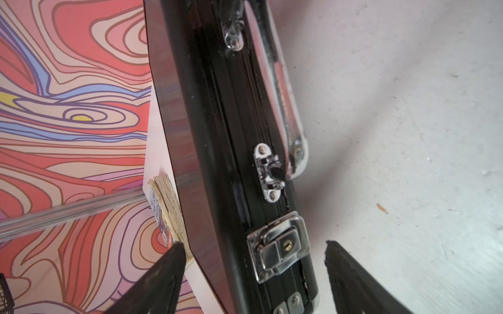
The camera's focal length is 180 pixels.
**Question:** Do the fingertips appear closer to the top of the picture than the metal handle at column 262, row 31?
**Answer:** No

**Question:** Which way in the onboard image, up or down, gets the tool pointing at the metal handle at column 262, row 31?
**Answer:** up

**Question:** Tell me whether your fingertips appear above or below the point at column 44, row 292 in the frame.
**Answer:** Above

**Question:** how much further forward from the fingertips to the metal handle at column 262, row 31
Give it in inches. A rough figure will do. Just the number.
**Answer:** 1

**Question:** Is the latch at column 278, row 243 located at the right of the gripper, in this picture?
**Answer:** Yes

